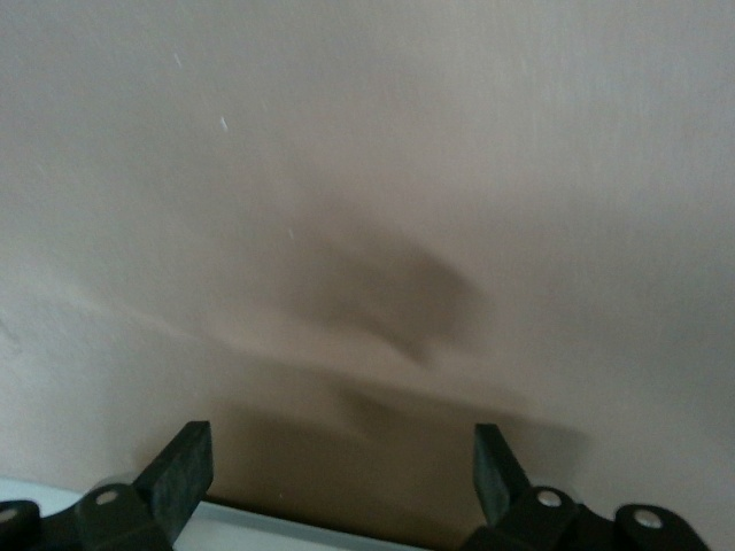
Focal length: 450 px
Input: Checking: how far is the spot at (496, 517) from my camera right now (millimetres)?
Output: 123 millimetres
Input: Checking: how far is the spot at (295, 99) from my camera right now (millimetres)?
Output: 154 millimetres
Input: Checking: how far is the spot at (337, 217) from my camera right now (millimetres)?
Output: 171 millimetres
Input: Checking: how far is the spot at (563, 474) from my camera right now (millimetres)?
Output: 213 millimetres
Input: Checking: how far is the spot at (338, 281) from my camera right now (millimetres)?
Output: 184 millimetres
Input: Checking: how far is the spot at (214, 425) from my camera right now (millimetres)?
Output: 232 millimetres
